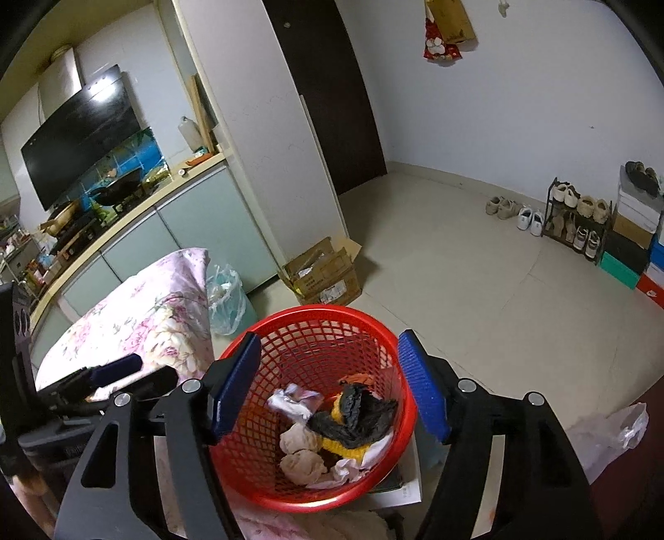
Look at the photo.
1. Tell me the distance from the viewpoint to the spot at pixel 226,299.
1026 mm
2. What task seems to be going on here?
A two-armed robot or pair of grippers seems to be handling laundry in a basket.
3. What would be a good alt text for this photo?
Black grippers with blue pads on either side of a red basket of clothes, with a kitchen counter and a shoe rack in the background.
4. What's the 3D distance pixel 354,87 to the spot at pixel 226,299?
1871 mm
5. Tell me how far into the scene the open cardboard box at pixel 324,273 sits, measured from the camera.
1026 mm
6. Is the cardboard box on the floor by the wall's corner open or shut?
Open, with its flaps up
